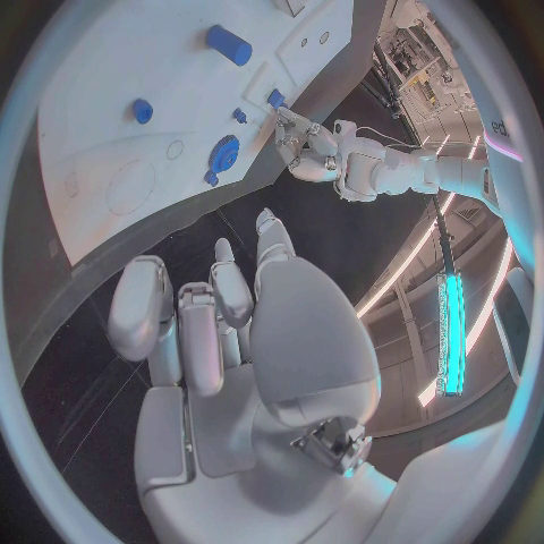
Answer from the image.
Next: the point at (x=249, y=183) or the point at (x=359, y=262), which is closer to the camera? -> That's the point at (x=249, y=183).
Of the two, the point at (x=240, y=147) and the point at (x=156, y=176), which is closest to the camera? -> The point at (x=156, y=176) is nearer.
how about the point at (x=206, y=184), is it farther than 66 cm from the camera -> No
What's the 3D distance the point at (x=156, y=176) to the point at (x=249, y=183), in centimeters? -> roughly 36.7 cm
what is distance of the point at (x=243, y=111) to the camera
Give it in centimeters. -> The camera is 18.3 cm from the point at (x=243, y=111).
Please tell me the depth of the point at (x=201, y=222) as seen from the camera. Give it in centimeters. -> The point at (x=201, y=222) sits about 75.8 cm away.
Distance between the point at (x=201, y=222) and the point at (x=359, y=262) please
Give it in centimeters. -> That's roughly 116.5 cm.
